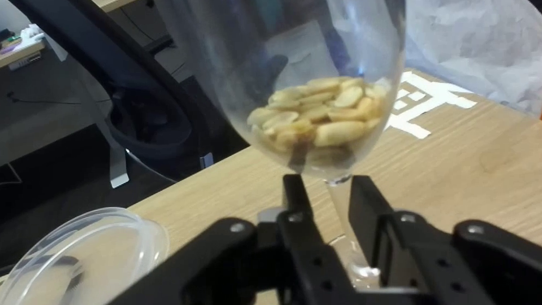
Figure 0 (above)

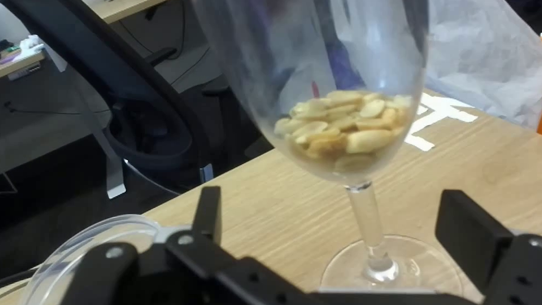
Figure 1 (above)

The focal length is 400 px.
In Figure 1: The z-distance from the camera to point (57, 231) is 2.112 meters.
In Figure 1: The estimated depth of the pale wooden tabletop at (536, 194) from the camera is 0.264 meters.
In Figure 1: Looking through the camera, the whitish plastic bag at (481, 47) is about 0.515 meters away.
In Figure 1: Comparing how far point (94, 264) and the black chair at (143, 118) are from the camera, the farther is the black chair at (143, 118).
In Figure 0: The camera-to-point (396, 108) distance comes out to 0.357 meters.
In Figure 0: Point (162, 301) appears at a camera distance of 0.089 meters.
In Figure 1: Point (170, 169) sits 1.180 meters from the camera.
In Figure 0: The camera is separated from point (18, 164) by 2.718 meters.
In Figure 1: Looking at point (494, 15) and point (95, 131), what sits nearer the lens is point (494, 15).
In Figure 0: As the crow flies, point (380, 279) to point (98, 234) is 0.191 meters.
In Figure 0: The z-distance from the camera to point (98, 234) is 0.256 meters.
